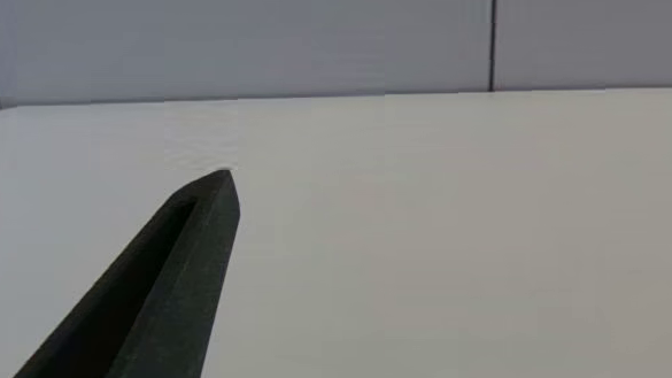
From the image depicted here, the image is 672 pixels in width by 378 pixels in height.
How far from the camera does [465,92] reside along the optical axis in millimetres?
626

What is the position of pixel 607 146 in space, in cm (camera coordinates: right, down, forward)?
(19.9, -3.2, 52.3)

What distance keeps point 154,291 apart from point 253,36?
0.542 meters

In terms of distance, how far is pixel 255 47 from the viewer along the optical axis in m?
0.624

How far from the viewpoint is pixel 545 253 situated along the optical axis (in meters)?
0.415

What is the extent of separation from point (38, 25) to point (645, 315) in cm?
50.4

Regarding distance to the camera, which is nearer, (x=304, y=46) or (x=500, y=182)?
(x=500, y=182)

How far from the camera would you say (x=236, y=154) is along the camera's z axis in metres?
0.556

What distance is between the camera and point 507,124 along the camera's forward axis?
56.6cm

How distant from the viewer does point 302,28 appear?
61.3 cm

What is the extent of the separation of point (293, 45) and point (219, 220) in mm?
519

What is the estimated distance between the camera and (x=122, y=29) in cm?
62.4

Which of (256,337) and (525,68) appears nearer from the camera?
(256,337)

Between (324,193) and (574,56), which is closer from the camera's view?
(324,193)

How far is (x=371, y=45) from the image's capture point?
615 mm

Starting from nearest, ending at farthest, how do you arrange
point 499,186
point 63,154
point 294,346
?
point 294,346 → point 499,186 → point 63,154

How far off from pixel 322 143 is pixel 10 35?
263mm

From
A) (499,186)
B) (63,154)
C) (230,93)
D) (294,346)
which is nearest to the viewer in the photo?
(294,346)

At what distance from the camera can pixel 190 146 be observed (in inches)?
22.58

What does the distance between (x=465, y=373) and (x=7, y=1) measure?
471 mm

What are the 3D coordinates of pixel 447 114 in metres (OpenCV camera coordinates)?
(0.090, -0.060, 0.591)

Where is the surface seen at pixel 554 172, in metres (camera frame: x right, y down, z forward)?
(0.150, -0.011, 0.495)

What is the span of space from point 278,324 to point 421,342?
2.95 inches
